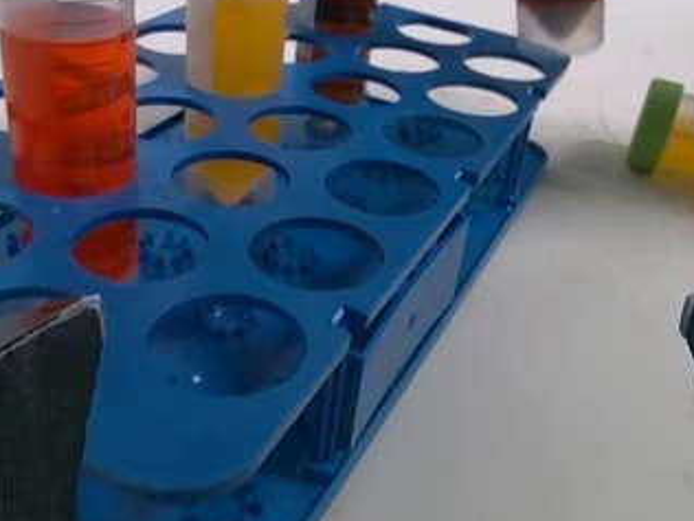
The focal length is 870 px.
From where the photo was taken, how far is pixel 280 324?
175mm

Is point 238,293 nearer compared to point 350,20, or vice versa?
point 238,293

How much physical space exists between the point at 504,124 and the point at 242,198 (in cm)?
8.0

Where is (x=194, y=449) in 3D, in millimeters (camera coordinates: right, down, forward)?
(-23, 28, 129)

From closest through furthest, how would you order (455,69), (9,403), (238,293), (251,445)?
(9,403) → (251,445) → (238,293) → (455,69)

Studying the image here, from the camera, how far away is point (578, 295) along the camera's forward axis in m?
0.259

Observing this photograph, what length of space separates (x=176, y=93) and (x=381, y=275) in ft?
0.330

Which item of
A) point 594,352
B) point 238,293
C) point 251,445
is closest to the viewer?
point 251,445

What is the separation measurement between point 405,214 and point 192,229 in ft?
0.176

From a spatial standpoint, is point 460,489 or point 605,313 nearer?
point 460,489

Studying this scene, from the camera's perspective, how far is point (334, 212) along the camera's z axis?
0.195 meters

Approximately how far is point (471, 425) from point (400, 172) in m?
0.064

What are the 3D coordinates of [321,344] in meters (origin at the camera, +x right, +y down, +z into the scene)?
(-0.005, 0.015, 0.155)

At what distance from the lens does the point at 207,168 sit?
21.6 cm

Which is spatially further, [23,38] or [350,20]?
[350,20]

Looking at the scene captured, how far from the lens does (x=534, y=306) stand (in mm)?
252

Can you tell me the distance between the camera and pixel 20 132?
18.4 centimetres

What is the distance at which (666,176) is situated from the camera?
0.336 metres

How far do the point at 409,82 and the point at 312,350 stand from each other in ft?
0.451

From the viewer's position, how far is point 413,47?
295 millimetres

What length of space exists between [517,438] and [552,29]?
0.139m

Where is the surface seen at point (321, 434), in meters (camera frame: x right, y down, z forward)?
(-0.005, 0.035, 0.177)

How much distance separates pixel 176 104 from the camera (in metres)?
0.241
